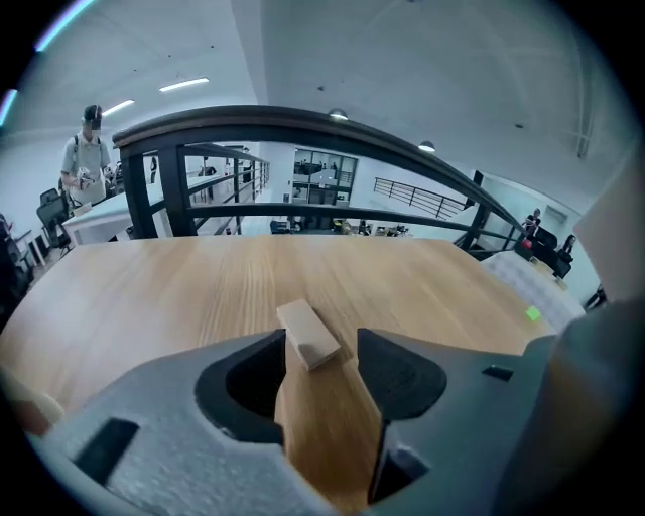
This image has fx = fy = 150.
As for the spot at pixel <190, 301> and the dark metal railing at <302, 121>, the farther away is the dark metal railing at <302, 121>.
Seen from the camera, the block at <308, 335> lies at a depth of 12.1 centimeters.
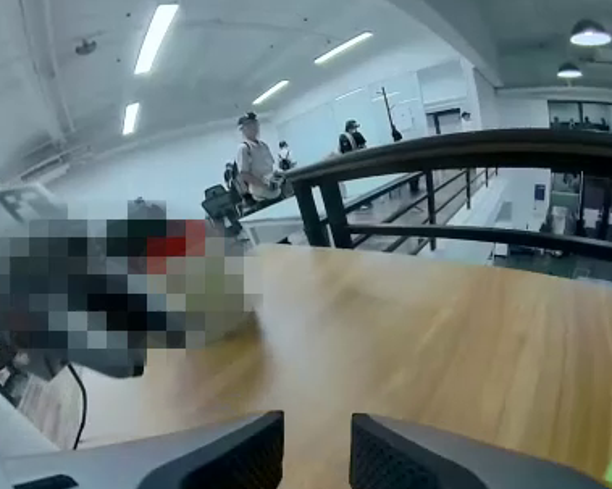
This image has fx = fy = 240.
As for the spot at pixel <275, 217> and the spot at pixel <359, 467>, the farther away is the spot at pixel <275, 217>.
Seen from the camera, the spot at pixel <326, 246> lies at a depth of 104.6 centimeters.
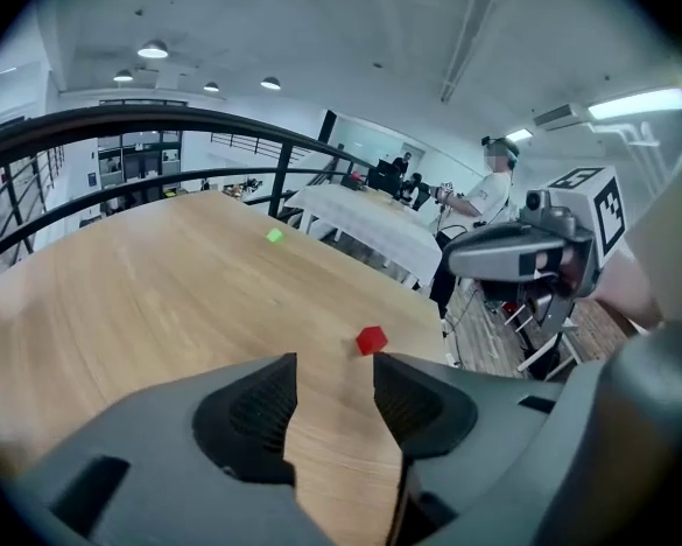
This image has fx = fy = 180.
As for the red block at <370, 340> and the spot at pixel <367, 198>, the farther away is the spot at pixel <367, 198>.
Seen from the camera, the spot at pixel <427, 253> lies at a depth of 85.5 centimeters.
